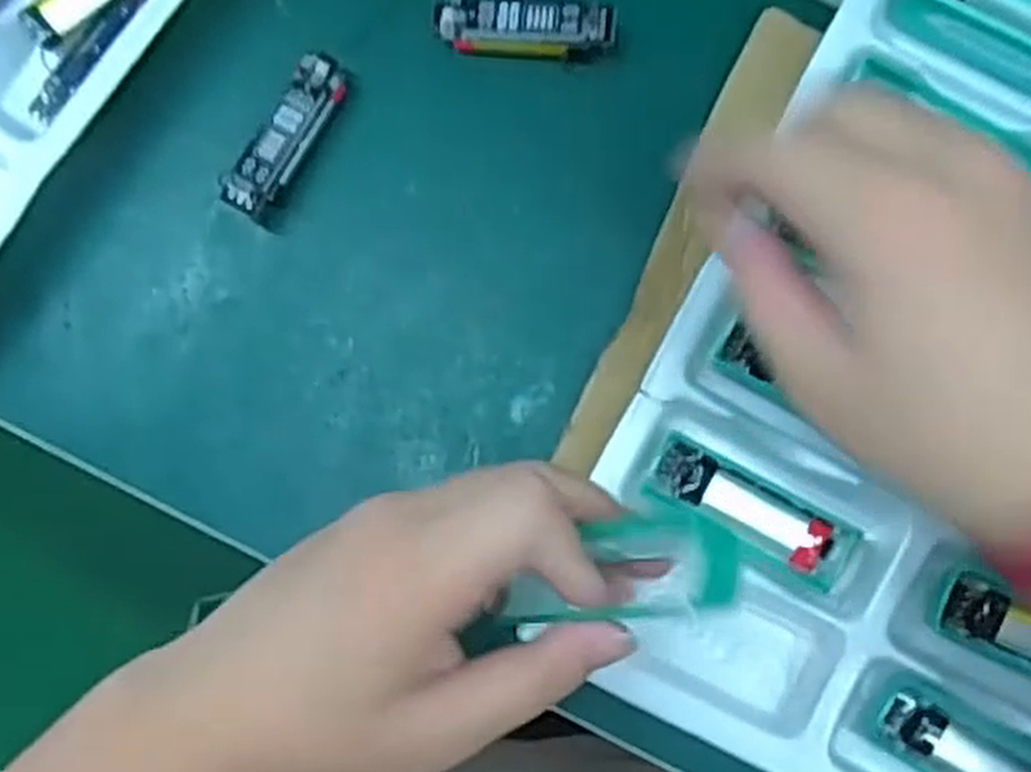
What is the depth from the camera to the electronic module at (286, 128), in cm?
39.9
